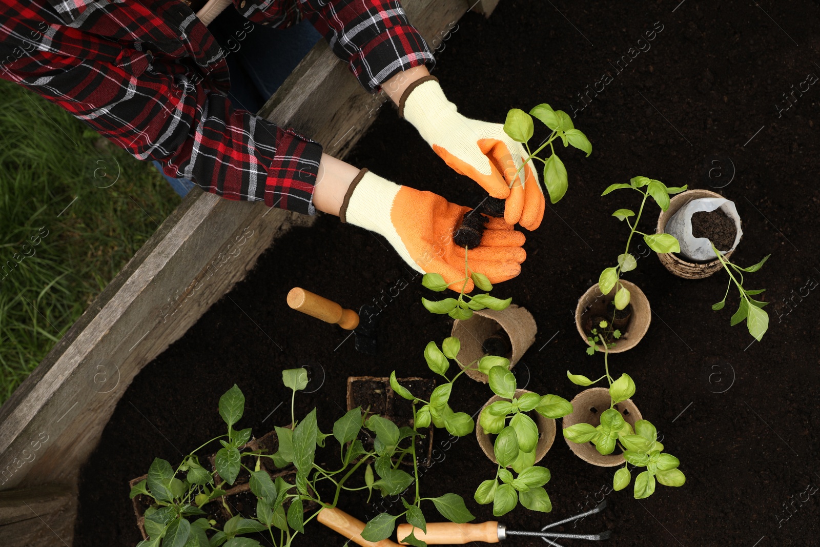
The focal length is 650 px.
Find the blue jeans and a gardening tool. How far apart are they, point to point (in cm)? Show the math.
Blue jeans: pixel (253, 63), depth ~ 80.5 cm
Gardening tool: pixel (339, 317), depth ~ 75.1 cm
Gap across the image ~ 32.9 cm
Depth gap = 80.5 - 75.1 = 5.4 cm
Total distance = sqrt(gap across the image**2 + depth gap**2) = sqrt(32.9**2 + 5.4**2) = 33.3 cm
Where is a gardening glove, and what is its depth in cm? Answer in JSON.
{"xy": [431, 231], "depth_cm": 65.6}
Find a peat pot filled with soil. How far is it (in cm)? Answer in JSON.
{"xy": [699, 232], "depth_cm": 69.8}
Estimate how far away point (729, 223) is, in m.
0.698
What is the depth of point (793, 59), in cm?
76.1
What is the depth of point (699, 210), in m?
0.696
